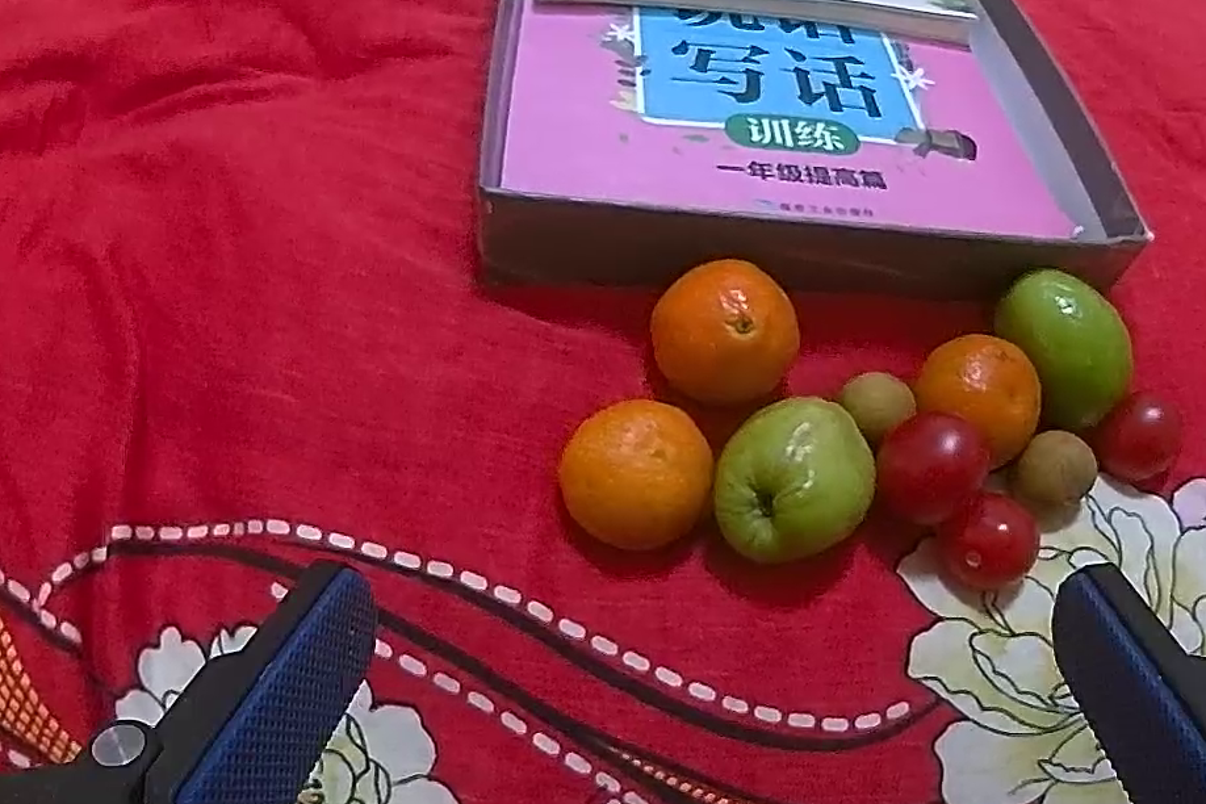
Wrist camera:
I need the width of the green apple at pixel (792, 470). (Unit: millimetres) Number only. Answer: 44
Please report the distance between the lens and the red floral velvety blanket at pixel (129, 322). (Unit: millimetres) Number only. Answer: 198
What's the distance between the green apple at pixel (792, 470) and the red floral velvety blanket at pixel (129, 322)? (Unit: millimetres) Number only. Answer: 200
